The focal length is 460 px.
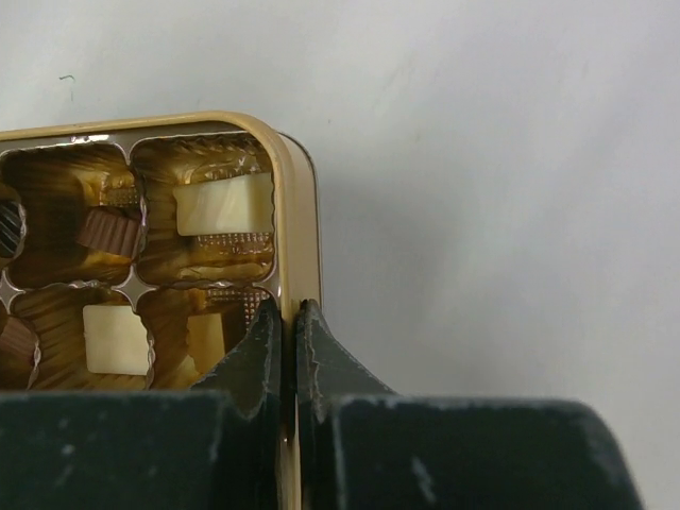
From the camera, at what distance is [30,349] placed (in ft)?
0.533

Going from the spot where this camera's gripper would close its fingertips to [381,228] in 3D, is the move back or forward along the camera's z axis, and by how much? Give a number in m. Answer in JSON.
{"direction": "forward", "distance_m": 0.076}

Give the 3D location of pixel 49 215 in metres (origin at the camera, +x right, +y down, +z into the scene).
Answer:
(-0.107, -0.015, 0.159)

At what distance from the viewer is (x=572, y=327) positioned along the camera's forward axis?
0.211m

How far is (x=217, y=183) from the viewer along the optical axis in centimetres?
15.4

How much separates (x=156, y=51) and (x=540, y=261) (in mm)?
229

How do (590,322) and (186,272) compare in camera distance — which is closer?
(186,272)

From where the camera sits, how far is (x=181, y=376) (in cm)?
16.5

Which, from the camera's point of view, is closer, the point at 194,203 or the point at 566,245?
the point at 194,203

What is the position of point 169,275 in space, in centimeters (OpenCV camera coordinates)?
(-6.1, 0.7, 15.8)

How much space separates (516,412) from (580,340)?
199 millimetres

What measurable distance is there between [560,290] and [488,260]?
0.108 ft

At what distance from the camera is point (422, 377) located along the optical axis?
0.214 metres

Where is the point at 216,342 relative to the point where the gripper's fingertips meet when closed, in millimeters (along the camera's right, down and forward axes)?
(-30, 15, 17)

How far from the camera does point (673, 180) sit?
8.45 inches

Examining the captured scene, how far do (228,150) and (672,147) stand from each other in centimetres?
19.5

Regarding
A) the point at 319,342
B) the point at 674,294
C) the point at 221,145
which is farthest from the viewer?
the point at 674,294

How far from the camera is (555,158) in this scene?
221mm

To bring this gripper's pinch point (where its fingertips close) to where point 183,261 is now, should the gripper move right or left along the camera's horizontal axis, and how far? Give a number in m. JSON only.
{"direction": "left", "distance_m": 0.041}

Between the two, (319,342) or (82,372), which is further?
(82,372)

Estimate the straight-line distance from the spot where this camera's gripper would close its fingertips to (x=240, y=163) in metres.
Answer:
0.052

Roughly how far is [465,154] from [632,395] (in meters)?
0.126

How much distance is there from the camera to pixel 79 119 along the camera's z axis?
24.9 cm

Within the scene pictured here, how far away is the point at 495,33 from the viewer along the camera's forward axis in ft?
0.759

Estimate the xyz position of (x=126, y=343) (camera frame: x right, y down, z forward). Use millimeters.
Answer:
(-82, 34, 168)

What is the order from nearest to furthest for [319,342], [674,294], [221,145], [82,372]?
[319,342] → [221,145] → [82,372] → [674,294]

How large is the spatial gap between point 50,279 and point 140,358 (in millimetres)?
45
